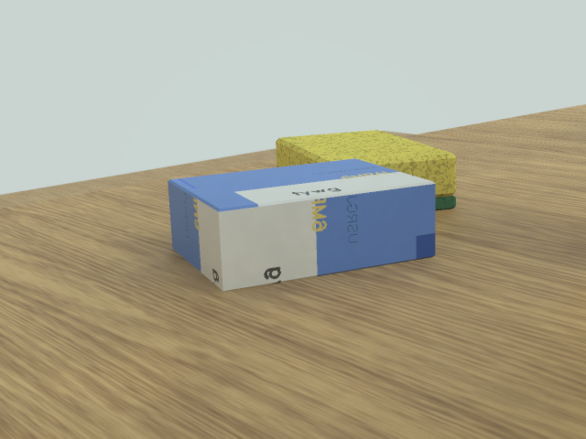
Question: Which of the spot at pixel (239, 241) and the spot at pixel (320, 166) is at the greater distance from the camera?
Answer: The spot at pixel (320, 166).

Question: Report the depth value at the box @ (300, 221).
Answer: Roughly 0.298 metres.

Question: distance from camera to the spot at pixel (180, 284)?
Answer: Roughly 0.303 metres.

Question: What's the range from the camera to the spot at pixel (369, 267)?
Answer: Roughly 0.314 metres.

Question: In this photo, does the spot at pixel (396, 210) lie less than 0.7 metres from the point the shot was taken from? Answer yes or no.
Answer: Yes.

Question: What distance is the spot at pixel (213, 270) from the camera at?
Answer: Roughly 0.299 metres.

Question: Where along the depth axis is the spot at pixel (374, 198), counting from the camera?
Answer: Roughly 0.308 metres.

